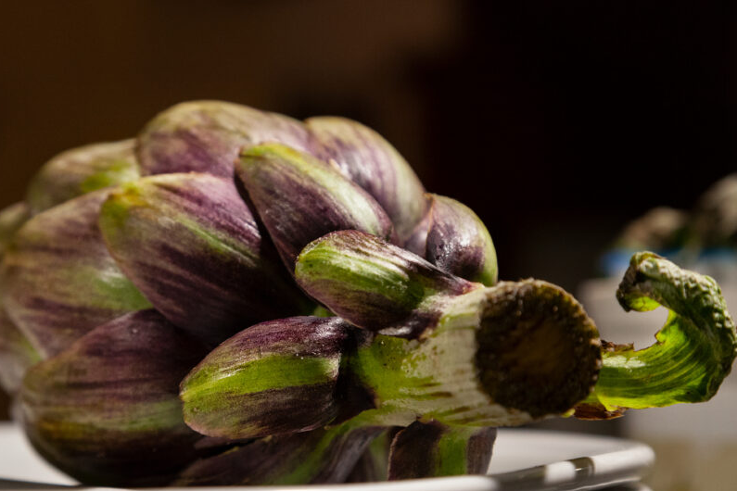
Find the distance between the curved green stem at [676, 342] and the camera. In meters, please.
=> 0.214 meters
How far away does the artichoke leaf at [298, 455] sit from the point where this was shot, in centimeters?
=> 23.8 centimeters
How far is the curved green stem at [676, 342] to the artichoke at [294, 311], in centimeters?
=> 6.2 centimeters
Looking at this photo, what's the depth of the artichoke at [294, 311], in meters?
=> 0.241 meters
